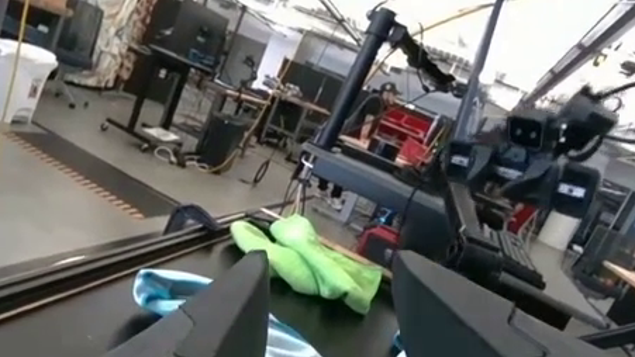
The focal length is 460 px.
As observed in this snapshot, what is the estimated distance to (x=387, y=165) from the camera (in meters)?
1.319

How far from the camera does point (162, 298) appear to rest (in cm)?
42.9

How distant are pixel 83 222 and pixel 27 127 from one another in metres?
1.637

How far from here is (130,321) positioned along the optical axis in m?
0.418

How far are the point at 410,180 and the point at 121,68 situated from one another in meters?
5.196

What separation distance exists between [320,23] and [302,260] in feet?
16.320

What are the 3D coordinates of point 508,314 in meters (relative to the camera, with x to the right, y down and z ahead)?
(0.030, 0.022, 0.073)

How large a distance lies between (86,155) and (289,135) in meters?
2.598

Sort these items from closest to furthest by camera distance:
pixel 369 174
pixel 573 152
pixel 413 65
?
pixel 573 152 < pixel 369 174 < pixel 413 65

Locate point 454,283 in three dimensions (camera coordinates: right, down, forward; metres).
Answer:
(0.026, 0.020, 0.087)

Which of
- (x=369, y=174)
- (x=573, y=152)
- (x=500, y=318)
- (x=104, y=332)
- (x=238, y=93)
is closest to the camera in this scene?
(x=500, y=318)

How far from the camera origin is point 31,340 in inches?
13.51

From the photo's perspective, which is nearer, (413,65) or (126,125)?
(413,65)

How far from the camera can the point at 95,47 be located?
5.169m

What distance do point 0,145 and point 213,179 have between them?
5.798 feet

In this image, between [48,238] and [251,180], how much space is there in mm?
2717

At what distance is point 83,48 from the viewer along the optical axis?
5029 millimetres

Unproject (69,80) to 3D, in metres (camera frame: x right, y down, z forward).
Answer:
(-2.828, -1.117, 5.050)

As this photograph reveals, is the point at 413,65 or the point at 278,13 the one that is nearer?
the point at 413,65

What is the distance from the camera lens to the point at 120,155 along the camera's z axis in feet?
12.580

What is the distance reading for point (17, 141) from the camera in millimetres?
3180

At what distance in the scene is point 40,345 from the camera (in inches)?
13.47

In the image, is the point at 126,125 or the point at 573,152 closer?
the point at 573,152
